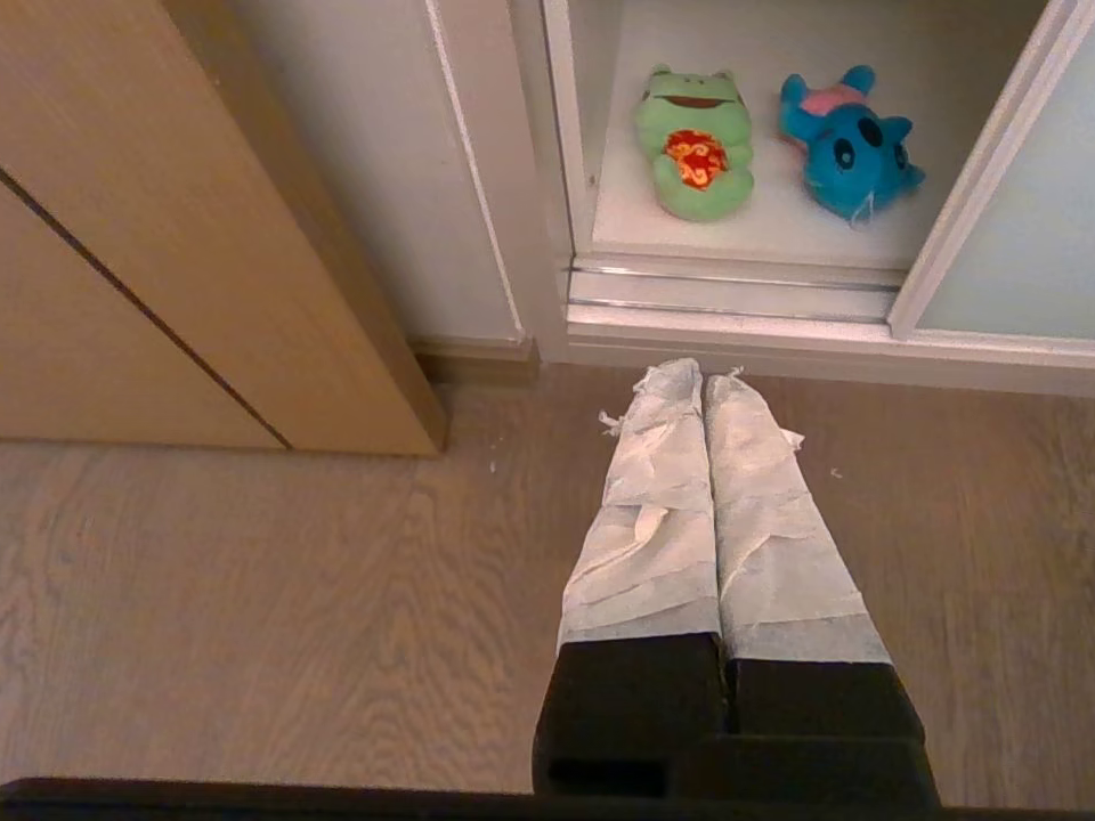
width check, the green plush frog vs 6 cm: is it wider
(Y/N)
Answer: Y.
